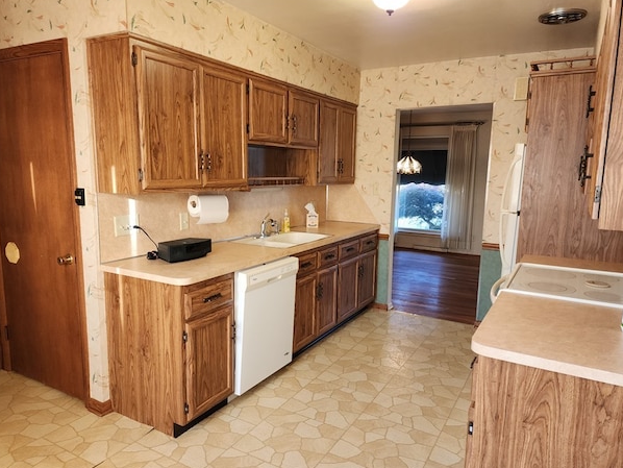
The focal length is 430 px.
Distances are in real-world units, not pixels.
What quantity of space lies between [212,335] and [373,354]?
1.58 meters

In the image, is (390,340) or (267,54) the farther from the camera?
(390,340)

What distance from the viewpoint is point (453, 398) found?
2861 millimetres

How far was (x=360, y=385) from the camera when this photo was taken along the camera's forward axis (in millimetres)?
3016

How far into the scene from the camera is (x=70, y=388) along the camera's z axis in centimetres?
273

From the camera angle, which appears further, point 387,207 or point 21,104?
point 387,207

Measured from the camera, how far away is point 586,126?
9.17ft

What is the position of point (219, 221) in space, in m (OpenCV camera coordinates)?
(-0.64, -0.09, 3.00)

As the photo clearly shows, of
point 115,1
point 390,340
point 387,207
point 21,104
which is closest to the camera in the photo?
point 115,1

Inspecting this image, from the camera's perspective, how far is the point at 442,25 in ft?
10.3

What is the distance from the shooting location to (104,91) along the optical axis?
2326 millimetres

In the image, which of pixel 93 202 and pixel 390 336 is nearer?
pixel 93 202

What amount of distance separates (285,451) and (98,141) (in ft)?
6.50

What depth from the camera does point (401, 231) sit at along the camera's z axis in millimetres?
8966

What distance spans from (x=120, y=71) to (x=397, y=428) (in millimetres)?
2518

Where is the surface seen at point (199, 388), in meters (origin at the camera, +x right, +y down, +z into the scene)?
(-0.63, 0.87, 2.40)

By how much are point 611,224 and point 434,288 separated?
173 inches

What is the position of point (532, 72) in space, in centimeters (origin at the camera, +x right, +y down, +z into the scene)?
(151, -110, 295)

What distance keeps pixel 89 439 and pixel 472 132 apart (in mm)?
7446

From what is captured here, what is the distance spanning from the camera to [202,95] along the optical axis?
2.65 meters

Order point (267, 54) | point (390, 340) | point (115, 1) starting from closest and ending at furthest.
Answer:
point (115, 1), point (267, 54), point (390, 340)

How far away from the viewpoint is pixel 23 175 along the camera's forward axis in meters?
2.72

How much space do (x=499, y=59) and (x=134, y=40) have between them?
3.15 metres
